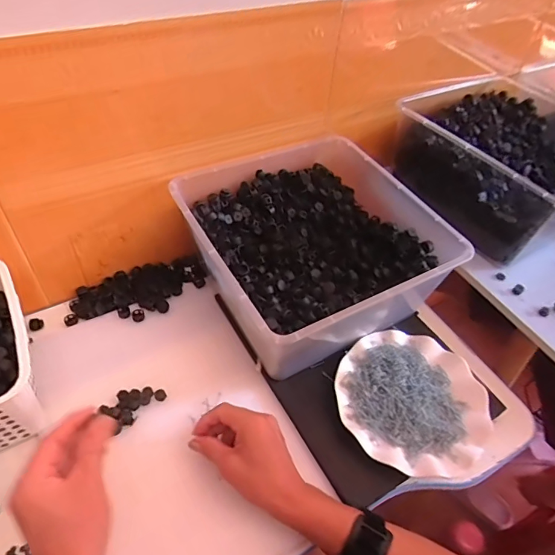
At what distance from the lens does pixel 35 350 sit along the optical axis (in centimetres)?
58.4

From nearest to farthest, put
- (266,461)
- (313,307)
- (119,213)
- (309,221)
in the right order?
(266,461) < (313,307) < (119,213) < (309,221)

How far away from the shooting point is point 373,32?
0.61 meters

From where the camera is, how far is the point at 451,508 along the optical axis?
3.393ft

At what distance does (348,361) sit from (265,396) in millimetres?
116

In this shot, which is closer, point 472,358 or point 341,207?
point 472,358

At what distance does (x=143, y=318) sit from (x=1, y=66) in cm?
33.6

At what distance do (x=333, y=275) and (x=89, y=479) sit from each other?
384mm

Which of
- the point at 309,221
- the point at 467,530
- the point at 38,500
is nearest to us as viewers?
the point at 38,500

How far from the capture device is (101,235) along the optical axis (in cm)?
61.4

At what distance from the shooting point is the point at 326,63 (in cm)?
61.0

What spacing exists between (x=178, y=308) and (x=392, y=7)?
0.51m

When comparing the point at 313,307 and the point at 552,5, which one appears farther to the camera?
the point at 552,5

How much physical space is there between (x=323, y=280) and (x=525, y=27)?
674mm

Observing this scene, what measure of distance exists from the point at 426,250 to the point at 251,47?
344 mm

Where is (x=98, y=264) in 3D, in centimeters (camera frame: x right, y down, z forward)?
(-26.1, -1.9, 64.0)

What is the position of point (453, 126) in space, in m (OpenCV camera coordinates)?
(0.289, -0.246, 0.718)

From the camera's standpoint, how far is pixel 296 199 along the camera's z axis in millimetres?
676

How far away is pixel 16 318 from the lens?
0.48 metres

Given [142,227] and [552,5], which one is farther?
[552,5]

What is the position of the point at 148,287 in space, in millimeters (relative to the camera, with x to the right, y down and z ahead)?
(-190, 15, 647)

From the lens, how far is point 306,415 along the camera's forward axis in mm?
531

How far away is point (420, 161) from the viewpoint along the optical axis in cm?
78.3
